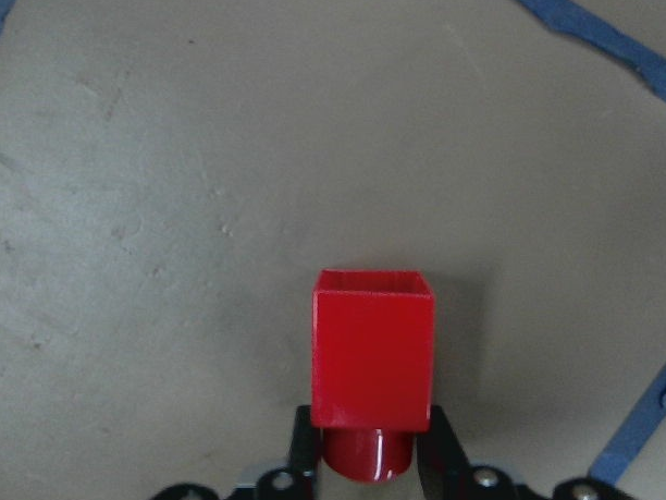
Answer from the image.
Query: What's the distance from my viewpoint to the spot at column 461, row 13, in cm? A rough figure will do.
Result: approximately 15 centimetres
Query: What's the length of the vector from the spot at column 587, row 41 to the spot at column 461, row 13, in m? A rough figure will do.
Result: approximately 0.04 metres
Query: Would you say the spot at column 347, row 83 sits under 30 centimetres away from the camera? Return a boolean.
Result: true
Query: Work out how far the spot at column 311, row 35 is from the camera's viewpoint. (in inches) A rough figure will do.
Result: approximately 6 inches
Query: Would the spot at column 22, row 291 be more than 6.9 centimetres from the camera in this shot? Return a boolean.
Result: true
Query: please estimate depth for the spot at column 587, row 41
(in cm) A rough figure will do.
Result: approximately 14 centimetres
